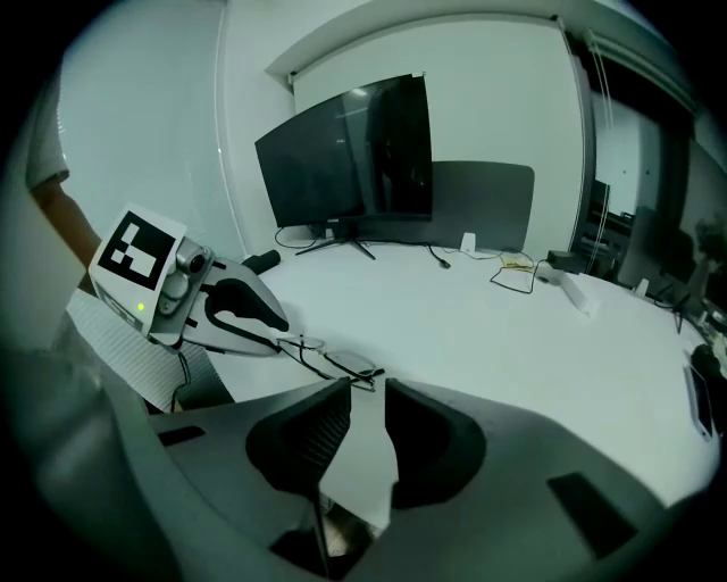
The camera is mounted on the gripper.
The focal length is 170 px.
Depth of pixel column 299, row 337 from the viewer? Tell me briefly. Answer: The z-distance from the camera to pixel column 299, row 337 is 26.1 cm.
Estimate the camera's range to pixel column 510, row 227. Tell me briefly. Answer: The depth of pixel column 510, row 227 is 38.2 cm.
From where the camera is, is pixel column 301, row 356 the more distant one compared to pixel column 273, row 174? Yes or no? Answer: no
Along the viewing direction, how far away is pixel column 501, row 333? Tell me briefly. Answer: The camera sees pixel column 501, row 333 at a depth of 20.9 cm.
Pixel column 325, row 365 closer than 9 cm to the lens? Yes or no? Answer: no
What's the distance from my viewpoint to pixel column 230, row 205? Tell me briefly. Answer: The estimated depth of pixel column 230, row 205 from the camera is 65.4 cm.
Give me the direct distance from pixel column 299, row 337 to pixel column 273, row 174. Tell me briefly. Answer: A string stretched from pixel column 299, row 337 to pixel column 273, row 174 would measure 64.9 cm.
